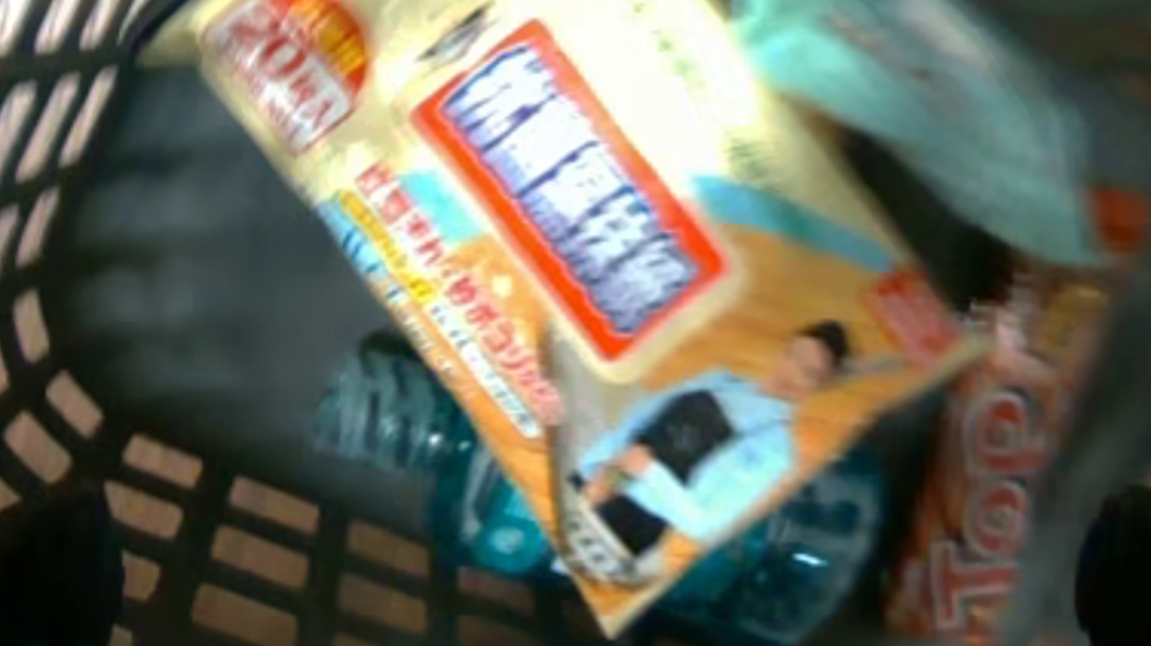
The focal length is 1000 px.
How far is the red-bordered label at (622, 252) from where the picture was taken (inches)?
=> 10 in
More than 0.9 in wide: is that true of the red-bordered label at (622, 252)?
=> yes
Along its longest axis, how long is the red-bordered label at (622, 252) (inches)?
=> 3 in
